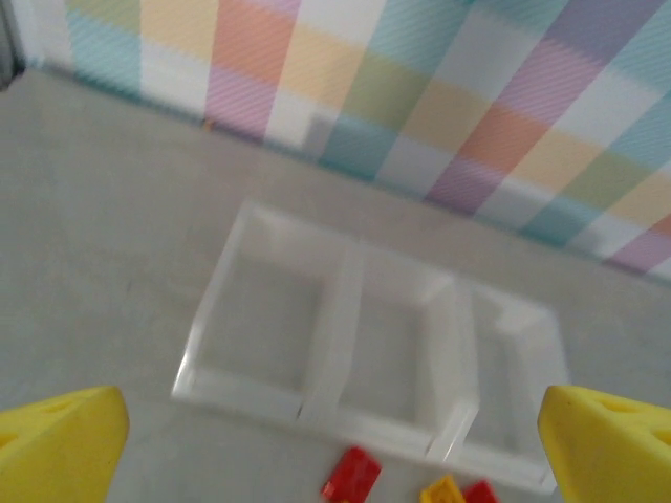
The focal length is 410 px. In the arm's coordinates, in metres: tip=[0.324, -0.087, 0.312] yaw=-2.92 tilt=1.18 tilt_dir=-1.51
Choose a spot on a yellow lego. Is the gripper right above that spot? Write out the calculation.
Yellow lego: pixel (444, 486)
Going straight down, the gripper lands: below the image
Error right in the image ~ 0.212 m
Error up in the image ~ 0.042 m
Image right, in the arm's axes = (cos(yaw), sin(yaw)) = (cos(-2.92), sin(-2.92)) = (-0.976, -0.220)
Image up, in the arm's axes = (-sin(yaw), cos(yaw)) = (0.220, -0.976)
Move = error right * image right + error up * image up = 0.212 * (-0.976, -0.220) + 0.042 * (0.220, -0.976) = (-0.198, -0.088) m
Goal = tip + move = (0.324, -0.087) + (-0.198, -0.088) = (0.126, -0.175) m
Length of the move = sqrt((-0.198)**2 + (-0.088)**2) = 0.217 m
Lined up (within 0.02 m)? 0.217 >= 0.02, so no
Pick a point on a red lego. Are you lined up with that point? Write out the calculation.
Red lego: pixel (350, 482)
Going straight down, the gripper lands: below the image
Error right in the image ~ 0.122 m
Error up in the image ~ 0.040 m
Image right, in the arm's axes = (cos(yaw), sin(yaw)) = (cos(-2.92), sin(-2.92)) = (-0.976, -0.220)
Image up, in the arm's axes = (-sin(yaw), cos(yaw)) = (0.220, -0.976)
Move = error right * image right + error up * image up = 0.122 * (-0.976, -0.220) + 0.040 * (0.220, -0.976) = (-0.110, -0.066) m
Goal = tip + move = (0.324, -0.087) + (-0.110, -0.066) = (0.214, -0.153) m
Length of the move = sqrt((-0.110)**2 + (-0.066)**2) = 0.128 m
Lined up (within 0.02 m)? 0.128 >= 0.02, so no
